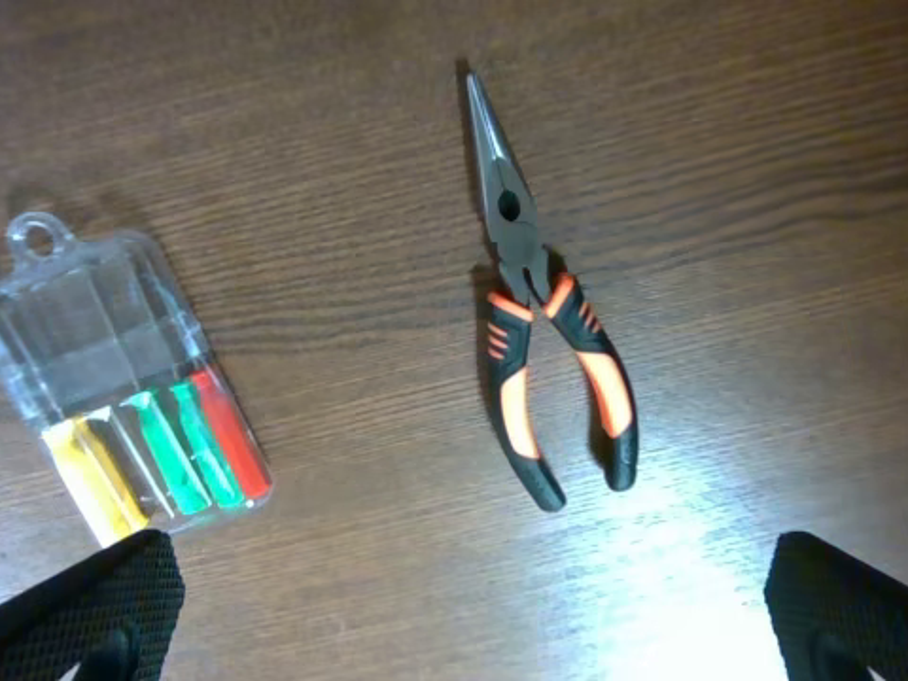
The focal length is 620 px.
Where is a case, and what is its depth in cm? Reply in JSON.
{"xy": [91, 343], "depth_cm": 22.9}
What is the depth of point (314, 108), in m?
0.219
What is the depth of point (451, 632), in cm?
27.7
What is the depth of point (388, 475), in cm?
25.6
